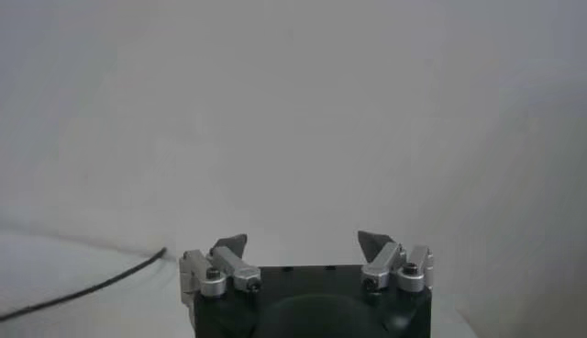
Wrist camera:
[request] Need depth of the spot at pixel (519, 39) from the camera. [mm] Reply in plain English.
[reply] About 353 millimeters from the camera.
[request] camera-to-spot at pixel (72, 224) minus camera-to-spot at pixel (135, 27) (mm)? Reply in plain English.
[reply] The spot at pixel (72, 224) sits 103 millimeters further back.
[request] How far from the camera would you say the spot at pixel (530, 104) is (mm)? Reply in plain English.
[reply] The camera is 371 millimeters from the spot at pixel (530, 104).
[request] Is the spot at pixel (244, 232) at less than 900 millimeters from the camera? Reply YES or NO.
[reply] YES.
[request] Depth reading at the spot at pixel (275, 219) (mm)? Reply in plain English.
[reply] It's roughly 456 millimeters from the lens.
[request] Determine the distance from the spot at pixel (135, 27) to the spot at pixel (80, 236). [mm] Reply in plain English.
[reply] Best guess: 353 millimeters.
